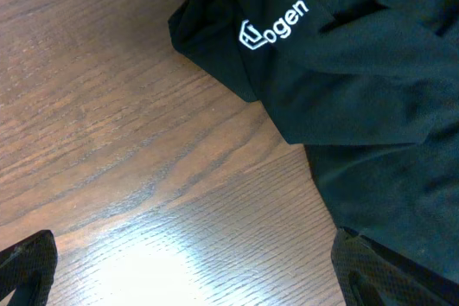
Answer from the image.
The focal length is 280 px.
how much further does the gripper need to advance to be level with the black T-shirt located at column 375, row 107 approx. 13.2 cm
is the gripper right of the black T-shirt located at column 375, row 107 no
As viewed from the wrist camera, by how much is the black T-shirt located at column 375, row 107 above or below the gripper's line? up: 1.3 cm
